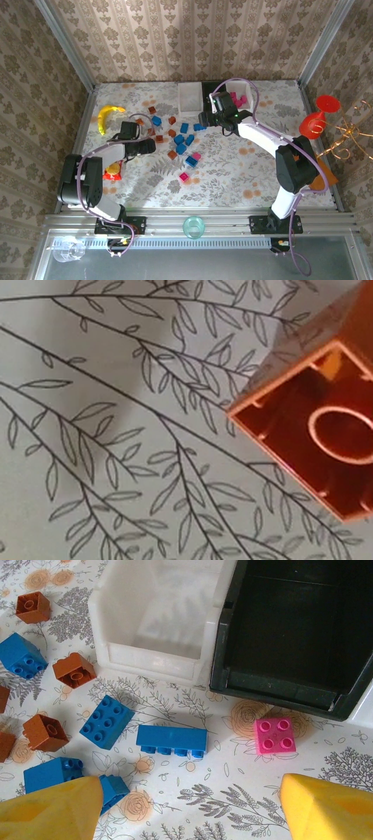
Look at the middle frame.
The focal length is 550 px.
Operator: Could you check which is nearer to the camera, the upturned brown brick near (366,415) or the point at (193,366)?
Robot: upturned brown brick near (366,415)
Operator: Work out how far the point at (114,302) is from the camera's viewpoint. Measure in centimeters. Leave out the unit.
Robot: 10.6
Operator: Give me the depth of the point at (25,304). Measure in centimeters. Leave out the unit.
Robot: 10.4
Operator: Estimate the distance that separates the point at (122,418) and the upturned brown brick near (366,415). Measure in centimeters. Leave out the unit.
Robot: 4.6
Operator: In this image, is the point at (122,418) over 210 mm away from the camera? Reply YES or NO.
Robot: NO
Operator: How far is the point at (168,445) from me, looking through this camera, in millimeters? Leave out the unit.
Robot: 108
